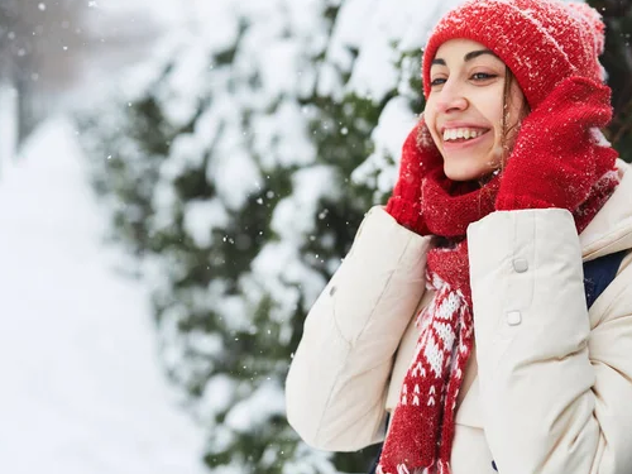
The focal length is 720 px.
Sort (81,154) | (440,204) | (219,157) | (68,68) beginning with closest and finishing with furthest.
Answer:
(440,204), (219,157), (81,154), (68,68)

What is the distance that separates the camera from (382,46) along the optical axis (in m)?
2.94

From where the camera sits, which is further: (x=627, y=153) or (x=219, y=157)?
(x=219, y=157)

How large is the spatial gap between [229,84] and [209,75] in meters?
0.46

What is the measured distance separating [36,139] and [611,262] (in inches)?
1074

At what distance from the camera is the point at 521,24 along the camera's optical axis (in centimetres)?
163

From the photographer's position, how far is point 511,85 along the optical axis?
1655 millimetres

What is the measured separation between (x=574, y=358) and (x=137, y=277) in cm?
743

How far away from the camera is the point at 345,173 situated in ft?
11.3

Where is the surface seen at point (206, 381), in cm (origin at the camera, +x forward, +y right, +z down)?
(530, -81, 107)

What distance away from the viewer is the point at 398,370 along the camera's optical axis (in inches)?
72.7

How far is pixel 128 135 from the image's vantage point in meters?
7.89

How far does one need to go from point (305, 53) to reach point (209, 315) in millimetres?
2217

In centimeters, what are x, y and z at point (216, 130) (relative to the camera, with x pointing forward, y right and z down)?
(513, -71, -76)

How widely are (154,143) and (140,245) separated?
1438mm

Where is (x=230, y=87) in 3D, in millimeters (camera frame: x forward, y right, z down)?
(4972, -595, -1040)

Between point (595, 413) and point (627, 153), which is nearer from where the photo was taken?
point (595, 413)

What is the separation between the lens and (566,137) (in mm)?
1516

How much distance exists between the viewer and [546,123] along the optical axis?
154cm

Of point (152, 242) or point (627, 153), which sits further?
point (152, 242)

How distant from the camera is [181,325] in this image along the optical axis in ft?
19.1

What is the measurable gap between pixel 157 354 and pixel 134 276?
216 centimetres

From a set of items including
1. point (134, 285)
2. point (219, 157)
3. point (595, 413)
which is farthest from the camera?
point (134, 285)
